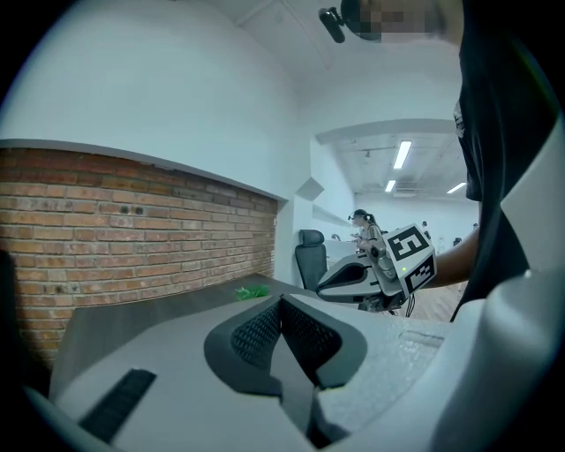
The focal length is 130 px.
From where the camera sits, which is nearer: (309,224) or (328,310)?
(328,310)

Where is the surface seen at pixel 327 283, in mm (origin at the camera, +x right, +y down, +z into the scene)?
(82, 104, 221)

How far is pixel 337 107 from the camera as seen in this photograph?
104.5 centimetres

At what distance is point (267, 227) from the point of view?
1.191 m

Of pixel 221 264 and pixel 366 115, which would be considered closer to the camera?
pixel 221 264

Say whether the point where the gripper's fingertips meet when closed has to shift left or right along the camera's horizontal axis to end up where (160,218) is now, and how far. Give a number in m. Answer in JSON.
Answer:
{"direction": "left", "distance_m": 0.615}

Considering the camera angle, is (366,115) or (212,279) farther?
(366,115)

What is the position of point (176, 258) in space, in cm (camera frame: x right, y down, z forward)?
(-57.0, 17.2, 59.6)

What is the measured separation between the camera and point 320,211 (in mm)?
2084

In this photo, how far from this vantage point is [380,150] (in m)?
2.590

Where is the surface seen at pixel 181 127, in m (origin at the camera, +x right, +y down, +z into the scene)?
(-0.473, -0.463, 0.449)

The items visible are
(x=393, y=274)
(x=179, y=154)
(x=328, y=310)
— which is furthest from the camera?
(x=179, y=154)

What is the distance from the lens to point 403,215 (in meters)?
4.606

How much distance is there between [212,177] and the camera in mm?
673

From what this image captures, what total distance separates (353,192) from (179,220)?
6.213m

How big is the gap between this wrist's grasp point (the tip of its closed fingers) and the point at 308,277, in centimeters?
110.5

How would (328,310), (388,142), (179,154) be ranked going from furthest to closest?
1. (388,142)
2. (179,154)
3. (328,310)

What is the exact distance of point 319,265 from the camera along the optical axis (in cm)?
126.4

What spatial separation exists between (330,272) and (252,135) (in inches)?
38.49

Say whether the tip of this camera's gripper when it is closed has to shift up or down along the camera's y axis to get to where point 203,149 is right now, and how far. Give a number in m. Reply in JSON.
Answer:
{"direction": "up", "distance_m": 0.441}

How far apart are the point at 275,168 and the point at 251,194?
30.1 cm

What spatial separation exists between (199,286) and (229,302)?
0.242 meters

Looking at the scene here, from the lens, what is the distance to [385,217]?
16.386 ft

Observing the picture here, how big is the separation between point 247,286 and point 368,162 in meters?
4.290

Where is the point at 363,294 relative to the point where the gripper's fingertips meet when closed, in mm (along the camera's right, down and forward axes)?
(115, 50, 62)

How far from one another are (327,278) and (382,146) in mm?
3707

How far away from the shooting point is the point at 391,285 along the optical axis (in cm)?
15.3
